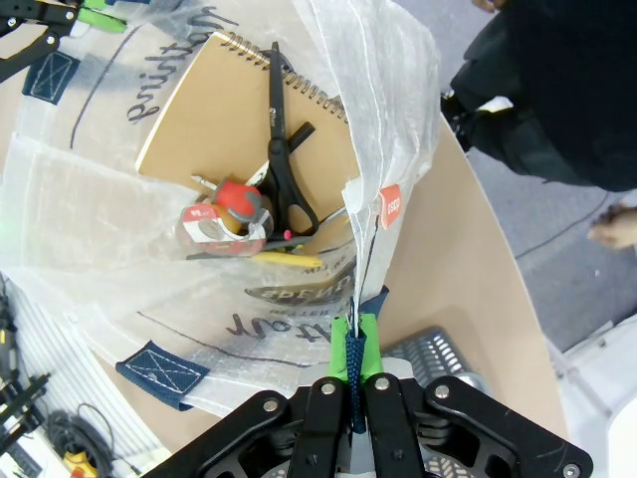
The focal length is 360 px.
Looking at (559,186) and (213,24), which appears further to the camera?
(559,186)

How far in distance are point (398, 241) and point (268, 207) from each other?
0.15m

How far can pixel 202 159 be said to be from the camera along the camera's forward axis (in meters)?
0.31

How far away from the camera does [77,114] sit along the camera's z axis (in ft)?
0.72

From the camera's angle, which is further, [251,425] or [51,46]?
[51,46]

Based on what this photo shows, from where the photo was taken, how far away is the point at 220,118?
291 millimetres

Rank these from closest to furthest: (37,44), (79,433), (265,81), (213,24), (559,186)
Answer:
(37,44)
(213,24)
(265,81)
(79,433)
(559,186)

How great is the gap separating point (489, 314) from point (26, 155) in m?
0.49

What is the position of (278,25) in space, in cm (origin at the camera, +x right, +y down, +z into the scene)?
(-3.2, -17.2, 24.4)

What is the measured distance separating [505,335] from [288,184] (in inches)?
12.79

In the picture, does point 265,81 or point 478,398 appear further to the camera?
point 265,81

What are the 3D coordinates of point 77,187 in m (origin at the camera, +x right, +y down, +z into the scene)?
(-0.192, -0.047, 0.240)

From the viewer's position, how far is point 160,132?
278mm

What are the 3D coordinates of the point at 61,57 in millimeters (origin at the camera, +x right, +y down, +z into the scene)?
(-177, -130, 177)

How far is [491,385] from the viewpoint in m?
0.43

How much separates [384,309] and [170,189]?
0.887 feet

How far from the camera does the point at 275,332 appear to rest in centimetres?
22.5

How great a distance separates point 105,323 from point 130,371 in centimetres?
4.9

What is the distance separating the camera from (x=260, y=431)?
3.34 inches

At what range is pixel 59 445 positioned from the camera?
67.7 centimetres

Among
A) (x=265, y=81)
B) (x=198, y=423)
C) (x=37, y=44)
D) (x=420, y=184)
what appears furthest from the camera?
(x=198, y=423)

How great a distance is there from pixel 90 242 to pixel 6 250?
0.256 ft

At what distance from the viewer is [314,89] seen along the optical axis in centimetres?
29.7
